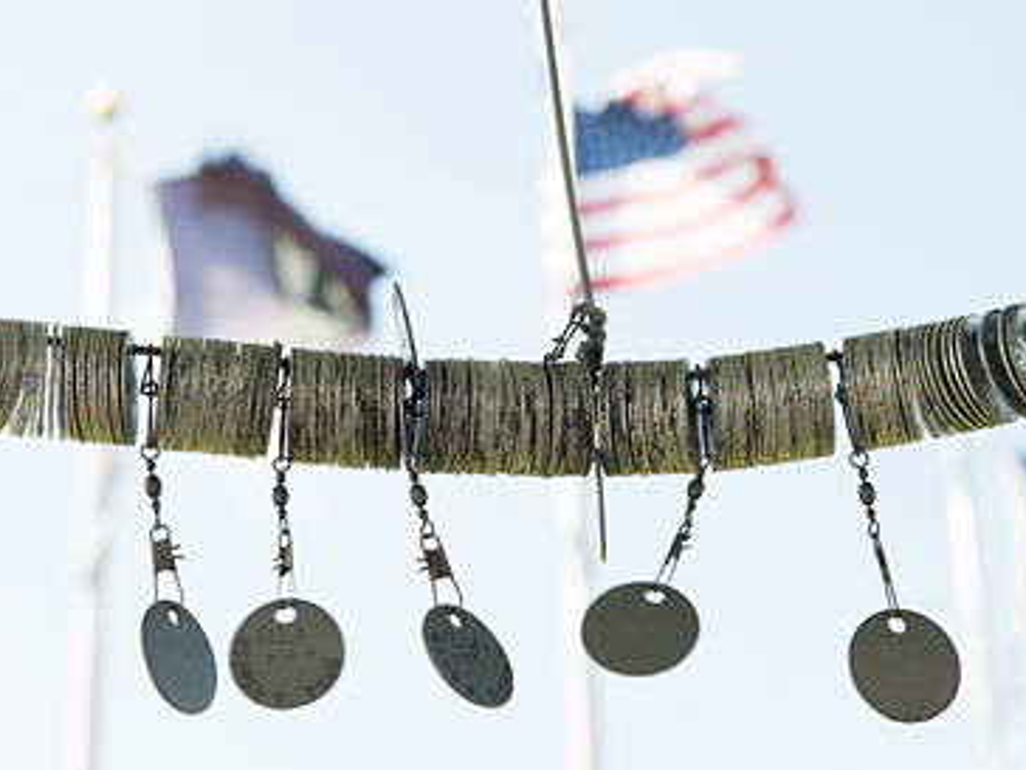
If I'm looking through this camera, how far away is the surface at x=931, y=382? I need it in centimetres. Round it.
I'd say 69 centimetres.
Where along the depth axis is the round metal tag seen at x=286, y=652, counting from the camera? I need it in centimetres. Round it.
Estimated at 70 centimetres.
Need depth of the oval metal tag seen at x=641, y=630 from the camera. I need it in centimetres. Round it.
Its depth is about 71 centimetres.
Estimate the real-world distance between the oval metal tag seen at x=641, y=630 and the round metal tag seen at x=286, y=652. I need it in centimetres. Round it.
It's about 11 centimetres.
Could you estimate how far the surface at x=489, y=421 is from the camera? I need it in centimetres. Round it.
Roughly 70 centimetres from the viewpoint.
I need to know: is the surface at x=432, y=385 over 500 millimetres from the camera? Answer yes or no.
yes
